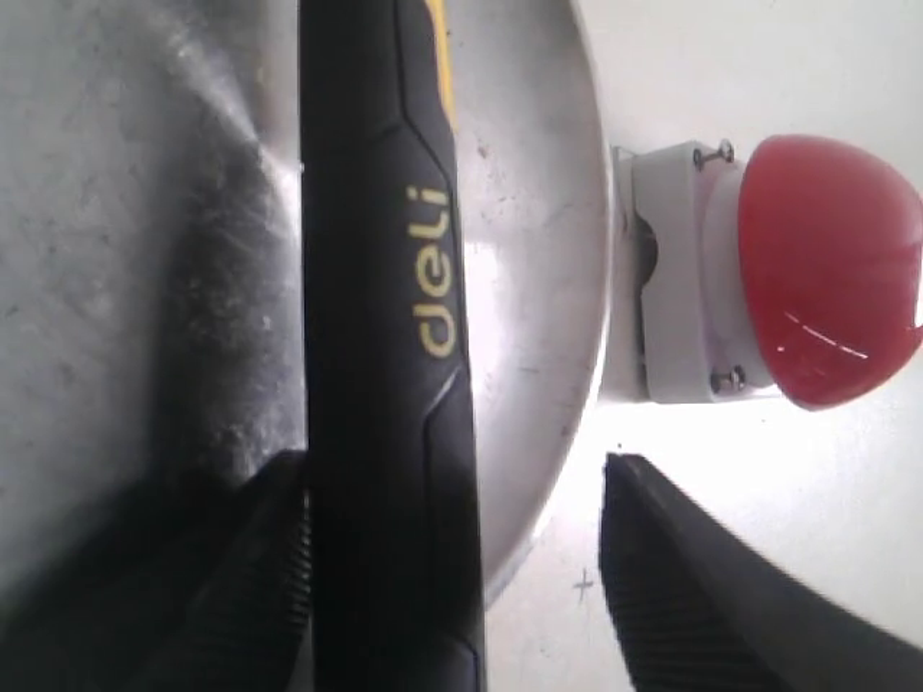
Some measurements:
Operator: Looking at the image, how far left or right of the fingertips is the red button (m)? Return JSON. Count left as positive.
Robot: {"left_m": -0.105}
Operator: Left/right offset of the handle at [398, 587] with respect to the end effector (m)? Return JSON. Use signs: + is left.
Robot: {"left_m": 0.009}
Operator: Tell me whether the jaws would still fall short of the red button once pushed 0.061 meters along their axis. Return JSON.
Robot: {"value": true}
